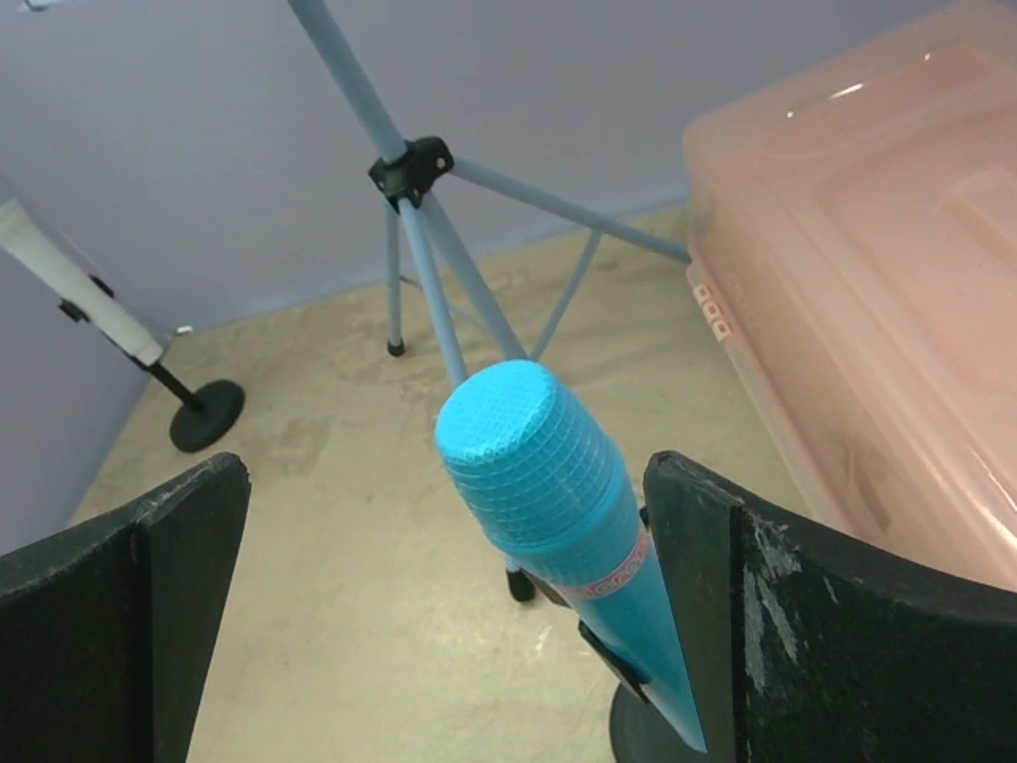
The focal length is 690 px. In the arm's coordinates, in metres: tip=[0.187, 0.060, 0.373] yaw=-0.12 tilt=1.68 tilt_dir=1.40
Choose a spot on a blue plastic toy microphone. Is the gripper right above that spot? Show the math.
Blue plastic toy microphone: pixel (531, 457)
Where the gripper would land: (627, 691)
Gap right in the image ≈ 0.012 m, after correcting for the viewing angle (in raw pixels, the point is left of the landing spot)
Gap up in the image ≈ 0.014 m
Image right, in the arm's axes = (cos(yaw), sin(yaw)) = (cos(-0.12), sin(-0.12)) = (0.993, -0.120)
Image up, in the arm's axes = (-sin(yaw), cos(yaw)) = (0.120, 0.993)
Move = gap right × image right + gap up × image up = 0.012 × (0.993, -0.120) + 0.014 × (0.120, 0.993) = (0.014, 0.012) m
New position = tip + move = (0.187, 0.060) + (0.014, 0.012) = (0.201, 0.072) m
Length of the move = √(0.014² + 0.012²) = 0.018 m
Lined up (within 0.02 m)? 0.018 < 0.02, so yes
